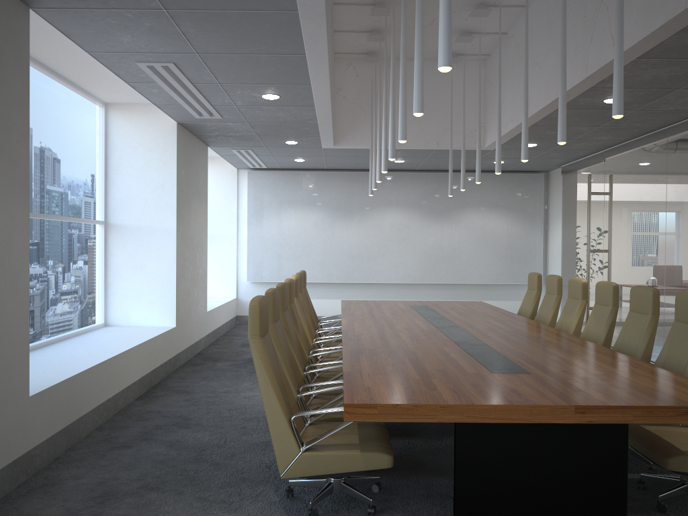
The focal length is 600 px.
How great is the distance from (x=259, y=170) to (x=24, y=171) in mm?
8959

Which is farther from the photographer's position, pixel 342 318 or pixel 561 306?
pixel 561 306

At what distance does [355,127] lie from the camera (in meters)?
10.2

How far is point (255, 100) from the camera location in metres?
7.14

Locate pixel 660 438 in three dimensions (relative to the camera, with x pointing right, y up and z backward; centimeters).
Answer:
(216, -123, -407)

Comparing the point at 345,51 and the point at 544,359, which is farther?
the point at 345,51

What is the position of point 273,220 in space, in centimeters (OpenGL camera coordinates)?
(-158, 83, -1325)

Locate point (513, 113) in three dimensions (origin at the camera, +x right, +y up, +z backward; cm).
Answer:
(244, 207, -856)

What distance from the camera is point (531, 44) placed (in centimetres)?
780

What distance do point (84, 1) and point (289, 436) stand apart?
3.39 metres

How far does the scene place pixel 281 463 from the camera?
377 centimetres

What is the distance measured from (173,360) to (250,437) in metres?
3.23

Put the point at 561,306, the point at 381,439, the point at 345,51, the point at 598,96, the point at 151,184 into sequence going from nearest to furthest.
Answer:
the point at 381,439
the point at 598,96
the point at 151,184
the point at 345,51
the point at 561,306

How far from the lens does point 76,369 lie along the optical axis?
5486 mm

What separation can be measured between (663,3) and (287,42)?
3.00 m

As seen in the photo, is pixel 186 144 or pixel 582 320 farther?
pixel 186 144

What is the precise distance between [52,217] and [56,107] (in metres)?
1.31

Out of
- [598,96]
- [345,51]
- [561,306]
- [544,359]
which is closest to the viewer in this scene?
[544,359]

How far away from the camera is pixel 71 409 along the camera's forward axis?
518cm

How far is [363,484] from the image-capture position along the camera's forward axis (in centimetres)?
419

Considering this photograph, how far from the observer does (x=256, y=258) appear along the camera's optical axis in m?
13.3

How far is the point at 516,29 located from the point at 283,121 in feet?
11.7

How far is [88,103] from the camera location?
26.0 ft
